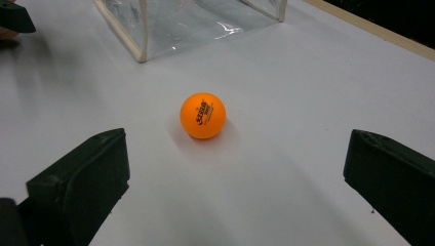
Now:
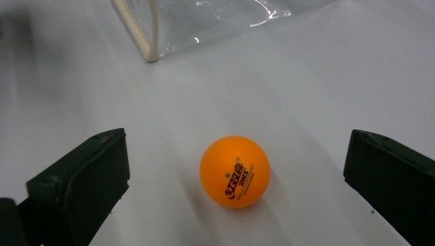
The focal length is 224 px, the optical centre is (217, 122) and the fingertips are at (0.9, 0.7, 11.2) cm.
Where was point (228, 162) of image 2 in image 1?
[197, 102]
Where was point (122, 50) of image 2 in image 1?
[119, 55]
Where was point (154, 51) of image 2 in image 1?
[144, 55]
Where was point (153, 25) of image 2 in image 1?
[144, 39]
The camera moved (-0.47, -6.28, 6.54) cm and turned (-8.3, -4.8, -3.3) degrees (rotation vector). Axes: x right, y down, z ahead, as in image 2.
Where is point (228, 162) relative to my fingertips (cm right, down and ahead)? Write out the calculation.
Same point in image 1: (197, 102)
Lens distortion: small
With the camera's turn undone = (197, 102) rotated by (8.3, 4.8, 3.3) degrees = (218, 68)
Disparity in y = 68 − 162 = -94 px
Pixels from centre = 68 − 122 = -54 px
Depth = (focal length × move down − pixels from centre × move ahead) / disparity = (224 × (-6.28) − (-54) × 6.54) / (-94) = (-1406.72 − (-353.16)) / (-94) = -1053.56 / (-94) = 11.2 cm
Right of the camera = (x − centre x) × depth / focal length = (228 − 217) × 11.2 / 224 = 0.5 cm
Down from the camera = (y − centre y) × depth / focal length = (162 − 122) × 11.2 / 224 = 2.0 cm
From the fingertips = (right, down, depth) − fingertips = (0.5, 2.0, 11.2) − (0.9, 0.7, 11.2) = (-0.4, 1.3, 0.0) cm
Is that point where the fingertips would close? maybe
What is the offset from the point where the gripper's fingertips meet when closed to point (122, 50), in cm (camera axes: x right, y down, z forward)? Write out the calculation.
Same point in image 1: (119, 55)
Lens distortion: small
With the camera's turn undone = (119, 55) rotated by (8.3, 4.8, 3.3) degrees = (141, 15)
Disparity in y = 15 − 50 = -35 px
Pixels from centre = 15 − 122 = -107 px
Depth = (focal length × move down − pixels from centre × move ahead) / disparity = (224 × (-6.28) − (-107) × 6.54) / (-35) = (-1406.72 − (-699.78)) / (-35) = -706.94 / (-35) = 20.2 cm
Right of the camera = (x − centre x) × depth / focal length = (122 − 217) × 20.2 / 224 = -8.6 cm
Down from the camera = (y − centre y) × depth / focal length = (50 − 122) × 20.2 / 224 = -6.5 cm
From the fingertips = (right, down, depth) − fingertips = (-8.6, -6.5, 20.2) − (0.9, 0.7, 11.2) = (-9.5, -7.2, 9.0) cm
Is that point where the fingertips would close? no
